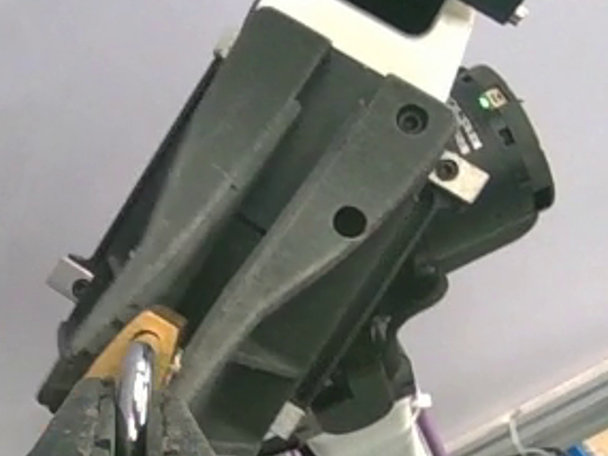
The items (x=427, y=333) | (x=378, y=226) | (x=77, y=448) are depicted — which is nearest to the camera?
(x=77, y=448)

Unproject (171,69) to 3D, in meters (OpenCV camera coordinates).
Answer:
(-0.101, -0.119, 0.696)

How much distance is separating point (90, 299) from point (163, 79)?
478mm

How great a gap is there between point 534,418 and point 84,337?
678 mm

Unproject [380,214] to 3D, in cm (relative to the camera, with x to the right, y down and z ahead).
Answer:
(1.7, -0.3, 22.2)

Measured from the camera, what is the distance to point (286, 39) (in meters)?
0.237

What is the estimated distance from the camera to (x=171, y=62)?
2.279ft

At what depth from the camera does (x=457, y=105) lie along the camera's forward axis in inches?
12.79

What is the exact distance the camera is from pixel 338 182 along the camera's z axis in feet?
0.729

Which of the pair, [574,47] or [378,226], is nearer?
[378,226]

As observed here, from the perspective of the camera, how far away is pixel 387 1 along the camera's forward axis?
25.9 centimetres

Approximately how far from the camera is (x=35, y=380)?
2.639 ft

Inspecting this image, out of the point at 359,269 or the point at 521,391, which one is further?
the point at 521,391

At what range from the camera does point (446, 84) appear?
262 mm

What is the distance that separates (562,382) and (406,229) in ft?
1.982

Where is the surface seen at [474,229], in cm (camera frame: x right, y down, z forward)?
(5.6, 0.1, 32.7)

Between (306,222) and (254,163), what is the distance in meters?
0.020

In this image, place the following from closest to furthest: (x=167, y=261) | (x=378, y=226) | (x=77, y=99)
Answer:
(x=167, y=261) < (x=378, y=226) < (x=77, y=99)

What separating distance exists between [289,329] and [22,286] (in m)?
0.582

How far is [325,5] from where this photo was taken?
261 mm

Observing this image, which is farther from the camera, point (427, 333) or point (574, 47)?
point (427, 333)

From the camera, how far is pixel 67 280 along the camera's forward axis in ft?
0.829
